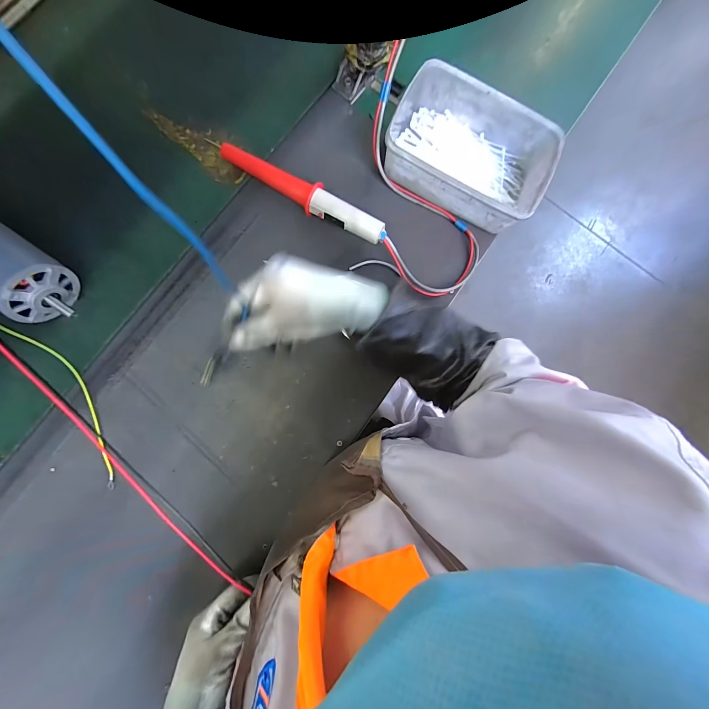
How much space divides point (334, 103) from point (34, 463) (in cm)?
64.7

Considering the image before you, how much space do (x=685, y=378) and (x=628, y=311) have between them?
339 millimetres

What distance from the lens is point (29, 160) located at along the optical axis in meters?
0.423

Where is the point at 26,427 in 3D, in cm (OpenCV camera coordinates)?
(-42.3, 9.4, 38.6)

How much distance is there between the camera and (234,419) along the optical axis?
0.413m

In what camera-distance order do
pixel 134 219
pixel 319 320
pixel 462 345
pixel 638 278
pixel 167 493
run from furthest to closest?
pixel 638 278 → pixel 134 219 → pixel 167 493 → pixel 462 345 → pixel 319 320

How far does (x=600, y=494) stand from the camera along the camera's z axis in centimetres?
14.8

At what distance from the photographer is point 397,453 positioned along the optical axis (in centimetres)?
25.3

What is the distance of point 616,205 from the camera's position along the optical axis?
1.367 metres

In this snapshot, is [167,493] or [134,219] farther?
[134,219]

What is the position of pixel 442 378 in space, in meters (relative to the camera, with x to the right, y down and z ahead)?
(0.098, 0.027, 0.331)

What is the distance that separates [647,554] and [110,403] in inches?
20.26

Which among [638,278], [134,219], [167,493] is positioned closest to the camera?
[167,493]

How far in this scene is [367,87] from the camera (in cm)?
46.5

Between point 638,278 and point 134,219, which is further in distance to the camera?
point 638,278

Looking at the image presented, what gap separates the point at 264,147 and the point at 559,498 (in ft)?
1.738

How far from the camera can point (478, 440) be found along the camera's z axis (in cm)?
23.0

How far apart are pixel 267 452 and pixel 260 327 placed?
211 mm

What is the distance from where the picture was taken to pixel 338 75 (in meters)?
0.449

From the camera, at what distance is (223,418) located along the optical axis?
411 millimetres

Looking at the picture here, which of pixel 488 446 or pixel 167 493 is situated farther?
pixel 167 493

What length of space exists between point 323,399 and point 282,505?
5.85 inches

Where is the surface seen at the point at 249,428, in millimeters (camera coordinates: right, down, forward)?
(-144, 102, 413)
